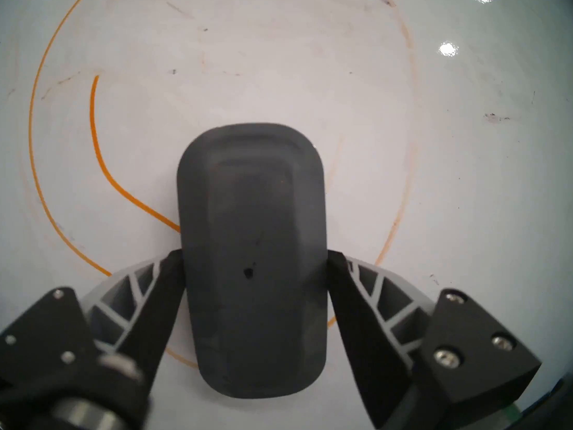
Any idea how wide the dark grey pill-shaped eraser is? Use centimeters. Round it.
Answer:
It measures about 5 centimeters.
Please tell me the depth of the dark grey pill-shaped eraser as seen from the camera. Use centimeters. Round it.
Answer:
9 centimeters from the camera.
